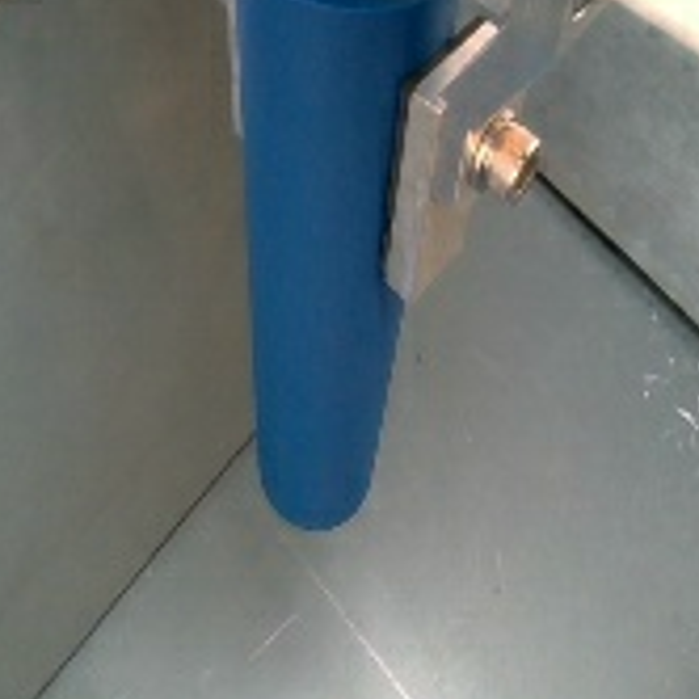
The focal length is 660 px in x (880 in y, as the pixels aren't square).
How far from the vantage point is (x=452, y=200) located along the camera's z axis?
13.2 centimetres

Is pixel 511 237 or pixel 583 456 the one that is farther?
pixel 511 237

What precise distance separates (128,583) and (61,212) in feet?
0.49

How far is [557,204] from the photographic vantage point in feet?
1.50

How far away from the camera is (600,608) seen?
36.8 cm

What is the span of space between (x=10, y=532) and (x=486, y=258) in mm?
303

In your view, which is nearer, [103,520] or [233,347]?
[103,520]

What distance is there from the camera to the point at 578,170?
444 mm

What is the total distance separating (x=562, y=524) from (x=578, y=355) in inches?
3.25

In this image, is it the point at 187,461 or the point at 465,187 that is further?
the point at 187,461

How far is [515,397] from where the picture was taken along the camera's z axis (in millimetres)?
405

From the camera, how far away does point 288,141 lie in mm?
128

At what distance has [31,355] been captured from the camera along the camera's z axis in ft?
0.95

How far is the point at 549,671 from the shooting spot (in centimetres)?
35.4

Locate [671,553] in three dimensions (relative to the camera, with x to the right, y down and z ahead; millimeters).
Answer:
(178, 85, 382)

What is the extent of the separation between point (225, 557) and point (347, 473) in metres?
0.17

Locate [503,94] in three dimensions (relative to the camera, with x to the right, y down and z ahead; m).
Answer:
(0.028, -0.035, 0.122)

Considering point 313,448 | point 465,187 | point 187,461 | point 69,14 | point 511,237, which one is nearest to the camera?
point 465,187

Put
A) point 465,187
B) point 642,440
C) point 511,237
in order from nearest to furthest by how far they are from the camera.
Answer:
1. point 465,187
2. point 642,440
3. point 511,237

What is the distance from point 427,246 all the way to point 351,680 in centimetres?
25.1

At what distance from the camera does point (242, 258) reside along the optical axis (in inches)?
13.79

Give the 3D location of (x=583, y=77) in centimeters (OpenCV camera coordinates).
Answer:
(15.1, -13.3, 43.3)

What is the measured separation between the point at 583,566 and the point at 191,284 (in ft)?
0.79
